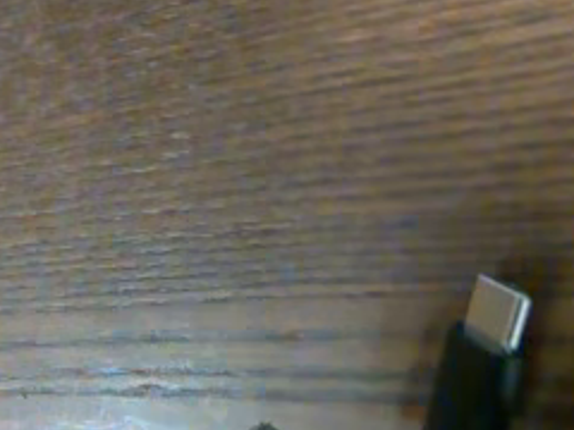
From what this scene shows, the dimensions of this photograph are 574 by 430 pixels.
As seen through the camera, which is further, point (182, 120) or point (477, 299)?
point (182, 120)

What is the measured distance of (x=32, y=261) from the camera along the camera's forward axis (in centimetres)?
14.2

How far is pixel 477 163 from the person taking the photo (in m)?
0.097

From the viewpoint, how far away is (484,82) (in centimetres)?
9.5

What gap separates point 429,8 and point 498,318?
0.040m

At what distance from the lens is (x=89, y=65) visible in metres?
0.130

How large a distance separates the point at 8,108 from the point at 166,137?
3.4 centimetres

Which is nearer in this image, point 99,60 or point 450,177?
point 450,177

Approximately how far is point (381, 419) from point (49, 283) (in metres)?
0.064

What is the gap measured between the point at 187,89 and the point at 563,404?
70 millimetres

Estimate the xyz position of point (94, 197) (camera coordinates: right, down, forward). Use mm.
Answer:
(-30, -3, 133)

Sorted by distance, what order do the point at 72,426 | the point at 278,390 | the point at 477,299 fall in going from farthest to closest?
the point at 72,426 > the point at 278,390 > the point at 477,299

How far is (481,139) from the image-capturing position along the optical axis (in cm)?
9.6

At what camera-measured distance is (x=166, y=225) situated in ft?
0.411

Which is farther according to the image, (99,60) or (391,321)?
(99,60)

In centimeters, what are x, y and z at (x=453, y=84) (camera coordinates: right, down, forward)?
(2.1, -1.7, 9.7)

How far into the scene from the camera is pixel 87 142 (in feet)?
0.432

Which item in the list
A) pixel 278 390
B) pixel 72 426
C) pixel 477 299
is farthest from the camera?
pixel 72 426

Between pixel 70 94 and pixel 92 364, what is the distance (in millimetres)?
45

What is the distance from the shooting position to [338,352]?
11.1 centimetres

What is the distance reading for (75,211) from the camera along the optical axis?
13.5cm

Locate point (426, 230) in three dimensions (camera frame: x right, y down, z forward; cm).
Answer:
(1.9, 0.2, 10.2)

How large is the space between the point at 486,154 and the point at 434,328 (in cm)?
2.4
